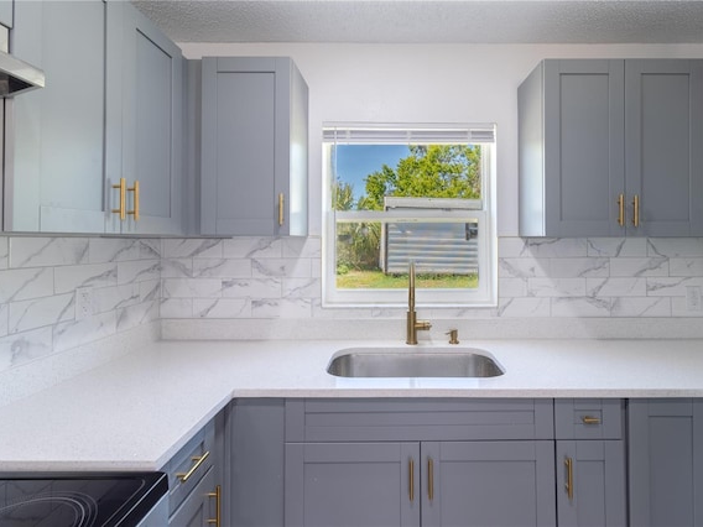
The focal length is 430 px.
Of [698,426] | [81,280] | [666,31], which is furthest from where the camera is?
[666,31]

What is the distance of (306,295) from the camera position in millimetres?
2179

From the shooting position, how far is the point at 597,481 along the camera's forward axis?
142 cm

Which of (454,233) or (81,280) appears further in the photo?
(454,233)

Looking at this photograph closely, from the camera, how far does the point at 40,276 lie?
4.81 feet

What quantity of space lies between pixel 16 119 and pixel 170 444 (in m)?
0.83

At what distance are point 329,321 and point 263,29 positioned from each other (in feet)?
4.76

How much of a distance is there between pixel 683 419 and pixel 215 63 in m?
2.24

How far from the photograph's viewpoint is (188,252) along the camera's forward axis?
86.4 inches

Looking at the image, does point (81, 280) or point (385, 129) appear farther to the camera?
point (385, 129)

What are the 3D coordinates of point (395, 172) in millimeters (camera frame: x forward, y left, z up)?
(2264, -237, 486)

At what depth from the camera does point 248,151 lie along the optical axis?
1.83m

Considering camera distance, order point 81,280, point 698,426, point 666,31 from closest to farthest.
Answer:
point 698,426 → point 81,280 → point 666,31

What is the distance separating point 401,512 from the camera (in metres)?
1.45

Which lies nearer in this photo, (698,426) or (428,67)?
(698,426)

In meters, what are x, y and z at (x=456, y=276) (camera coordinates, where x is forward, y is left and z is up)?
(2.25, -0.56, -0.07)

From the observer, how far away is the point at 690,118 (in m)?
1.79

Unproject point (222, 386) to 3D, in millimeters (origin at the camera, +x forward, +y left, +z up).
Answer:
(1481, 443, -423)

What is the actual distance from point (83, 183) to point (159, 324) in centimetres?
113

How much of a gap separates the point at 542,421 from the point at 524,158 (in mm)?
1238

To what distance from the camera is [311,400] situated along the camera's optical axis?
4.86 feet

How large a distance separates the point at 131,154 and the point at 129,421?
0.84m

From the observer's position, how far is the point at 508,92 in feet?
7.01
